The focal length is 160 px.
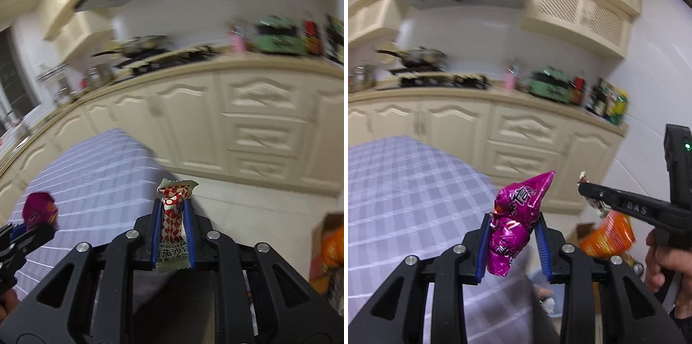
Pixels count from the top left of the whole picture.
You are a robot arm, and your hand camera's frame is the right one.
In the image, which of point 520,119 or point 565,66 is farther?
point 565,66

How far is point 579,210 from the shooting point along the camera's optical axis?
1.25 meters

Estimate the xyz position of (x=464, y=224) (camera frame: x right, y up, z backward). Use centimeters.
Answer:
(-7.6, -7.1, -20.5)

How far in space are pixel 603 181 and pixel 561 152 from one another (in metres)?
0.41

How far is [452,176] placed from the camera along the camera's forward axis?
0.920 ft

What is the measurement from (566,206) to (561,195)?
0.462 feet

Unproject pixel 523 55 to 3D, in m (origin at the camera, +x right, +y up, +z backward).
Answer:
(0.042, 0.915, -1.040)

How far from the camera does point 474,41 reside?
93.6 cm

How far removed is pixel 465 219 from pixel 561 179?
90.4 cm

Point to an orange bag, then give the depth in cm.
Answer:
[609,235], 78.3 cm

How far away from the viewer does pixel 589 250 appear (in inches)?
32.58

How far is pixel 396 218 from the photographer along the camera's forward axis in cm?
17.5

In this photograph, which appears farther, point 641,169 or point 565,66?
point 565,66

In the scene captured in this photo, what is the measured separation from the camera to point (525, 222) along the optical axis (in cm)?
10.2

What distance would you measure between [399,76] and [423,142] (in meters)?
0.51

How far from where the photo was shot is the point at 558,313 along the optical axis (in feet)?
1.74

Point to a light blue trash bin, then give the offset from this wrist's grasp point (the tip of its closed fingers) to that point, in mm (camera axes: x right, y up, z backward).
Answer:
(547, 294), offset (156, -588, -531)

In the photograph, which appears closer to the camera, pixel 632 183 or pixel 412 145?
pixel 412 145

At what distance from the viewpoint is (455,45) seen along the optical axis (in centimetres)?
93.2

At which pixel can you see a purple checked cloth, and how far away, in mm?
[378,201], 185 mm

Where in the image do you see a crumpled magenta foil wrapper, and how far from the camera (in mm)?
(515, 219), 104 mm
